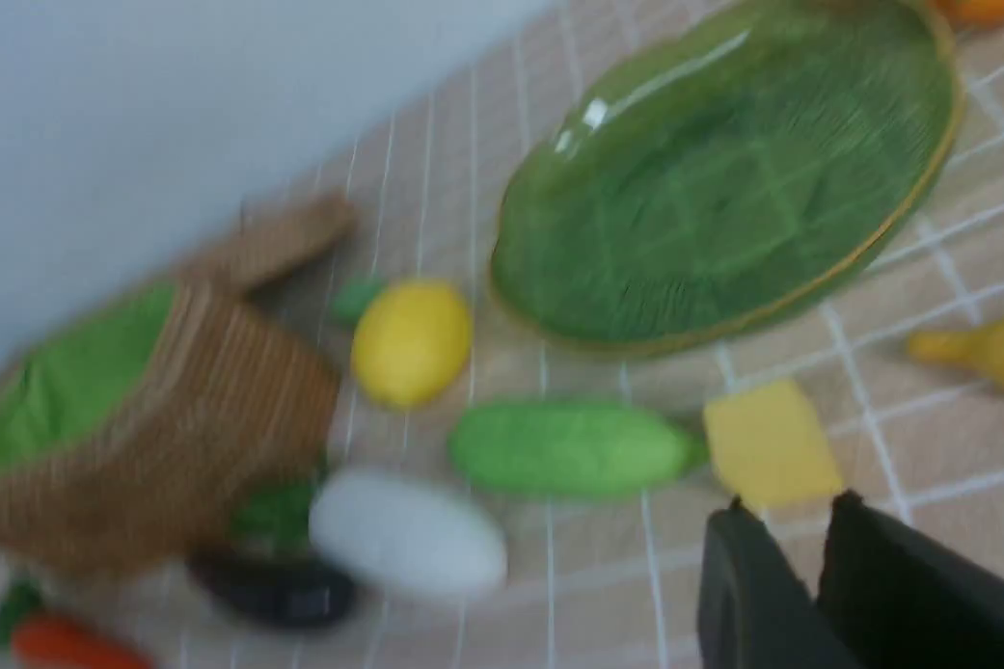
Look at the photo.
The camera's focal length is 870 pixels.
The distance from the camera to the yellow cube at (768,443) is 13.1 inches.
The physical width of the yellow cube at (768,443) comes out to 1.7 inches.
